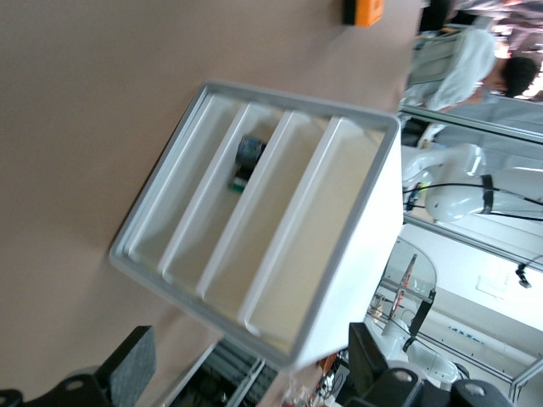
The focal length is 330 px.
sideways + vertical offset from gripper axis to the button seen at [246, 160]
Roughly is fine. Say it as you would aloud.
Answer:
Three centimetres to the left, then ten centimetres up.
How far does the hand need to go straight ahead to be even with the button seen at [246, 160]? Roughly is fine. Say it as you would aloud.
Answer:
Thirty centimetres.
